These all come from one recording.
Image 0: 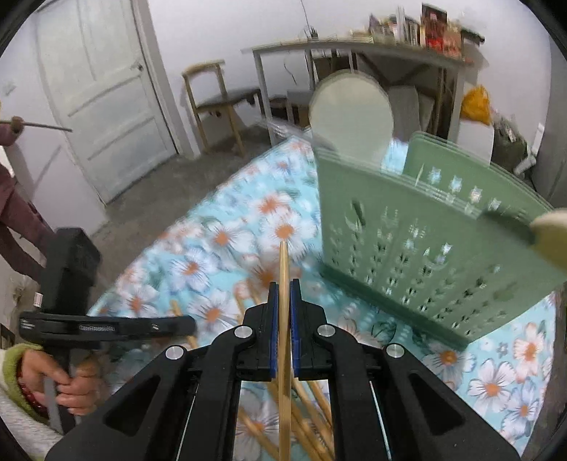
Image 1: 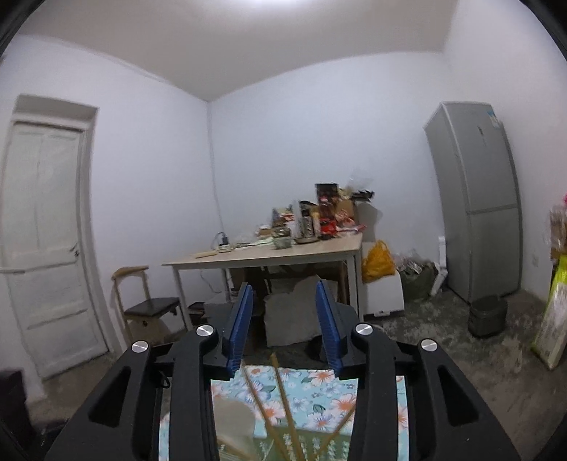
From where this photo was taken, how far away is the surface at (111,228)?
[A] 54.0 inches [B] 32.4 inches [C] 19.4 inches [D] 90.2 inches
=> A
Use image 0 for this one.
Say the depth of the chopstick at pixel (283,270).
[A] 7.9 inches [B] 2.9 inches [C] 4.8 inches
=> C
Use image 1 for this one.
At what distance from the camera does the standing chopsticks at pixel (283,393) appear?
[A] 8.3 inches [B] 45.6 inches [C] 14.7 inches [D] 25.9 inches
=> C
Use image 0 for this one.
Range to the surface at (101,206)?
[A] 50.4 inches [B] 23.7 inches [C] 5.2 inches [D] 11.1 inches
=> A
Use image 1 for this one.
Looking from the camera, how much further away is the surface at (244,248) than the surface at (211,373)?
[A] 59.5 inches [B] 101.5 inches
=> A
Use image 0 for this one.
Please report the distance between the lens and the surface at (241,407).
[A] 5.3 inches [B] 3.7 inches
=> A
